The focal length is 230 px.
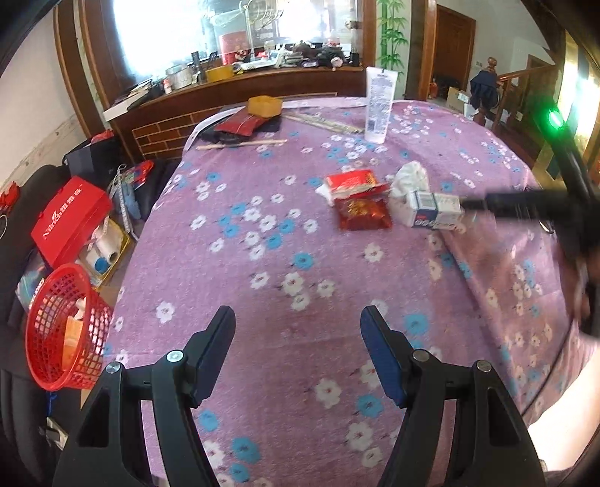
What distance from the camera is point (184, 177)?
0.371 metres

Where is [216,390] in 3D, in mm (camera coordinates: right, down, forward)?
(-75, 130, 174)

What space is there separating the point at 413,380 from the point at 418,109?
31.57 inches

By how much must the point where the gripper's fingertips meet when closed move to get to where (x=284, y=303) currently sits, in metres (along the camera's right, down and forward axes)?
(-0.014, 0.020, 0.098)

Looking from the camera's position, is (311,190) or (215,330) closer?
(215,330)

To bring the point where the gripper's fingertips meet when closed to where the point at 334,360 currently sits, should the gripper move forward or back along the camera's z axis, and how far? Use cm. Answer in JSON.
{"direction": "forward", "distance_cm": 6.0}

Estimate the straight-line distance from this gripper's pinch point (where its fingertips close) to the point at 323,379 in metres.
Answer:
0.097

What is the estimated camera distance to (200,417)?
0.154m

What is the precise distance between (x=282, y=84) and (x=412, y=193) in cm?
72.4

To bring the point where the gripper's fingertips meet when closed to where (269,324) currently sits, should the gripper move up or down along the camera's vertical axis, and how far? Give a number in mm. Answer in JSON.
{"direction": "down", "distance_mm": 38}

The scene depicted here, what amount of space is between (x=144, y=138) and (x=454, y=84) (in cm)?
442.8

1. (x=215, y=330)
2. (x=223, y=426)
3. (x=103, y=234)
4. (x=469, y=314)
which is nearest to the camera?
(x=215, y=330)

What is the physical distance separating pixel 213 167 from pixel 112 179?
93.8 cm

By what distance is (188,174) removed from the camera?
0.377 metres

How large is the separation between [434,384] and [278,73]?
92.4cm

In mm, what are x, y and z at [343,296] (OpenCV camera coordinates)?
(45, 48, 229)

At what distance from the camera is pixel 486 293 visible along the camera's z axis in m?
0.208

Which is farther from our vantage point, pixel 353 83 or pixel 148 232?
pixel 353 83

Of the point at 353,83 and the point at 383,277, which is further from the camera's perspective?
the point at 353,83

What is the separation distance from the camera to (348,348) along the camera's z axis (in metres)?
0.196

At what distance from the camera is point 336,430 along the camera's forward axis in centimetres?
14.6

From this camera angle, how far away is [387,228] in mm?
279

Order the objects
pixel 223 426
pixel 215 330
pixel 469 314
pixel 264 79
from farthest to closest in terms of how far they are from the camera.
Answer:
pixel 264 79 > pixel 469 314 > pixel 223 426 > pixel 215 330

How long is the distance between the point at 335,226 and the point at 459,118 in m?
0.700

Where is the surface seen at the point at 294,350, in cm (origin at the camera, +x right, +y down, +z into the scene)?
(-0.4, 9.3, 19.9)

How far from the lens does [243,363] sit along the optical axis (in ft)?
0.630

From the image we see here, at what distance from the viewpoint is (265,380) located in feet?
0.596
